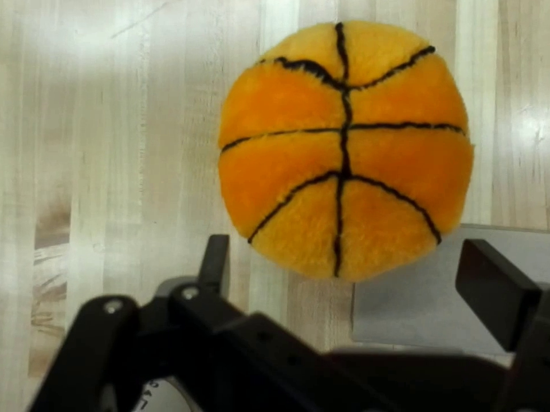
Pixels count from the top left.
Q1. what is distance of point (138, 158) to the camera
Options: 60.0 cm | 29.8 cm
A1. 29.8 cm

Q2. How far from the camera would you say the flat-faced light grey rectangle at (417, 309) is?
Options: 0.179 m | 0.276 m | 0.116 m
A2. 0.276 m

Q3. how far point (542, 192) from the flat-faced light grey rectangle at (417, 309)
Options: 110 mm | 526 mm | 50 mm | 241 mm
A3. 110 mm

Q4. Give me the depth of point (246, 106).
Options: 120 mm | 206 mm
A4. 206 mm

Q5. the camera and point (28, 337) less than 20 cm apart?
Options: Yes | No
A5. No

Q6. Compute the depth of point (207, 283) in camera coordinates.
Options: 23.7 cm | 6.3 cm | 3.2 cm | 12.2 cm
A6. 12.2 cm

